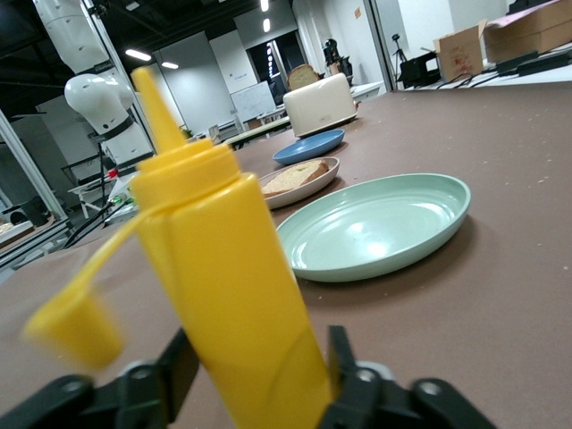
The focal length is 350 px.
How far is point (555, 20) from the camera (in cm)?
107.2
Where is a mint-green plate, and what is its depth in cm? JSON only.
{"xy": [368, 230], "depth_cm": 36.1}
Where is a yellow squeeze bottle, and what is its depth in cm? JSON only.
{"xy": [211, 245], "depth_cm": 10.1}
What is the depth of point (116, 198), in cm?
101.4
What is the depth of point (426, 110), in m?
0.895
